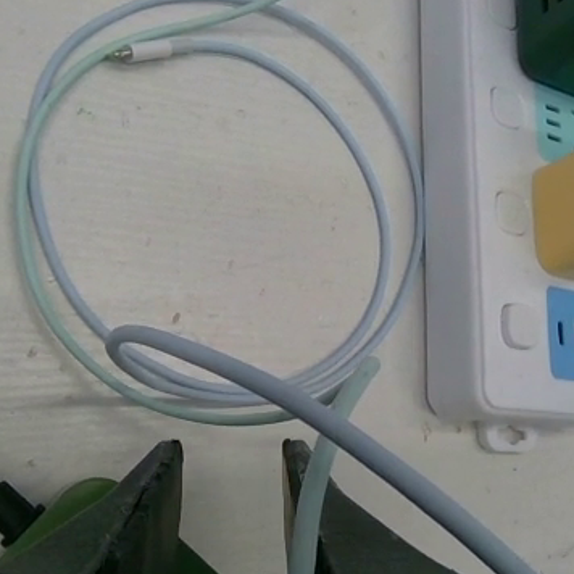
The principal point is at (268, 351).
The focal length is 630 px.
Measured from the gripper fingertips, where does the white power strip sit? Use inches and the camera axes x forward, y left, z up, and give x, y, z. (2.6, -3.8, 1.0)
